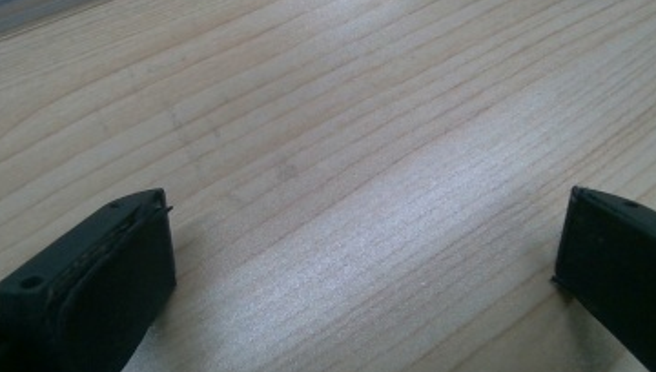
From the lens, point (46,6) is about 13.7 centimetres away.
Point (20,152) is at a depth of 11.4 centimetres.
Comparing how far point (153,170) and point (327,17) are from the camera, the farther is point (327,17).
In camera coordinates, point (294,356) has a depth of 9.0 centimetres.
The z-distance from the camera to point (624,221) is 7.0 centimetres.
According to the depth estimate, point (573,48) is 12.9 centimetres from the camera.
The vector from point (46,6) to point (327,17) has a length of 10.0 centimetres.
